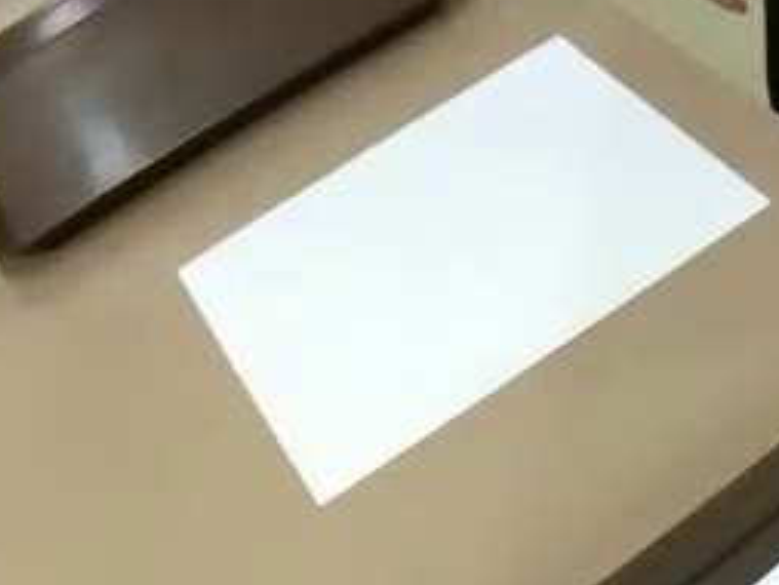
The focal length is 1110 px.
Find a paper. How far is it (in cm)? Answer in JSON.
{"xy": [380, 303], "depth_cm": 62.3}
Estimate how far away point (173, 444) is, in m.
0.595
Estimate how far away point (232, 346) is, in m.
0.629
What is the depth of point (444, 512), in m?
0.535
